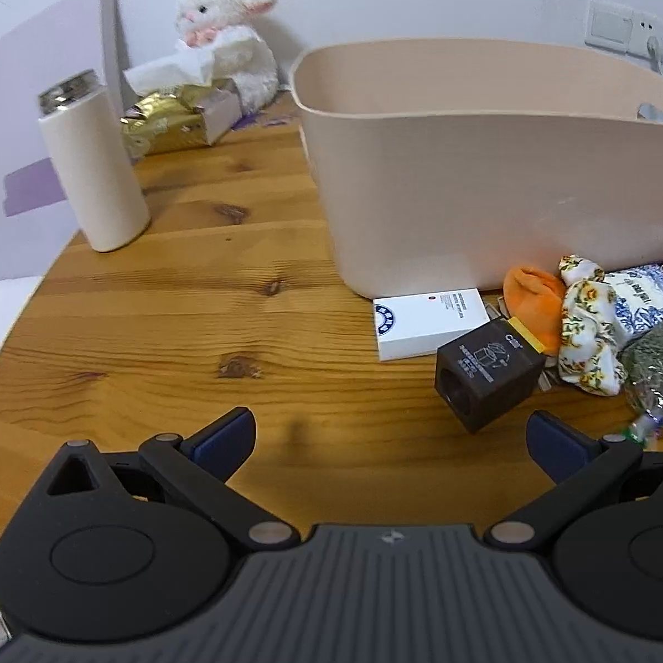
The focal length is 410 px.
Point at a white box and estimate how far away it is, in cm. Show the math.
Position in the image: (414, 325)
Opposite edges: (376, 330), (488, 317)
Span in pixels = sqrt((488 - 376)**2 + (330 - 317)**2) = 113 px
Real span ~ 5.8 cm
Distance = focal length * real span / span in pixels = 410 * 5.8 / 113 = 21.0 cm
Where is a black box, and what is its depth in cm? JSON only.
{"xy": [488, 371], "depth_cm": 16.7}
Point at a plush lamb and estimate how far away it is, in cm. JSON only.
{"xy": [218, 6], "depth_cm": 39.7}
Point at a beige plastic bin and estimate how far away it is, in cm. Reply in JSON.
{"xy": [461, 160], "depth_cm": 16.1}
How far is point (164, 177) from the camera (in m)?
0.383
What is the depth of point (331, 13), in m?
0.502
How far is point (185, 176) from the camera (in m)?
0.379
